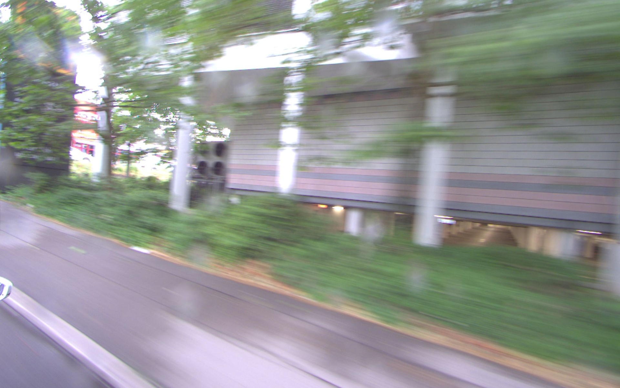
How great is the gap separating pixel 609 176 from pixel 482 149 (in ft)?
11.3

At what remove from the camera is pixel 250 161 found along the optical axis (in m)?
16.6

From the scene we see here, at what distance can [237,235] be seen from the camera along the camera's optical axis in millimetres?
5417

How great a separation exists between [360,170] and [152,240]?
4.33 meters

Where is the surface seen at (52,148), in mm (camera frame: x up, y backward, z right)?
(1878, -11413, -9278)

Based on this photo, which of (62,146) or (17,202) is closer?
(17,202)

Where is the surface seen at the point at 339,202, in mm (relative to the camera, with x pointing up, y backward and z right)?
(22, -13874, 1214)

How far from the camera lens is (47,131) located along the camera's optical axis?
11537mm

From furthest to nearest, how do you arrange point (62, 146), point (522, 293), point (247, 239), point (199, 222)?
point (62, 146) → point (199, 222) → point (247, 239) → point (522, 293)

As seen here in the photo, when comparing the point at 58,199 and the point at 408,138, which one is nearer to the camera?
the point at 408,138

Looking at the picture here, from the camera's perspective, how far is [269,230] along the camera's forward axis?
5475mm

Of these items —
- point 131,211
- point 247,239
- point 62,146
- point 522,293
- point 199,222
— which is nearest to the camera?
point 522,293

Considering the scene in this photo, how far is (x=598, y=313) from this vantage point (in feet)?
13.9

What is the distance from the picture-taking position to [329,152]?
46.3 feet

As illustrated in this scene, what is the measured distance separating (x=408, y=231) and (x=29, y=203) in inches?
438

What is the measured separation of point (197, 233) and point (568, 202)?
10.7 meters

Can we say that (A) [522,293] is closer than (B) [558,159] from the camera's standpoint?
Yes

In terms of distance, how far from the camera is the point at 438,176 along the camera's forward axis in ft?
31.7

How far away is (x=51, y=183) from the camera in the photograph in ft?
35.0

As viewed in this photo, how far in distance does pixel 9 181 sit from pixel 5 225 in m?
7.26

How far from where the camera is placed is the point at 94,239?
21.4ft

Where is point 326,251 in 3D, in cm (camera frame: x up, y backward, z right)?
(-74, -507, 24)

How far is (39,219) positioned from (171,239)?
14.4ft
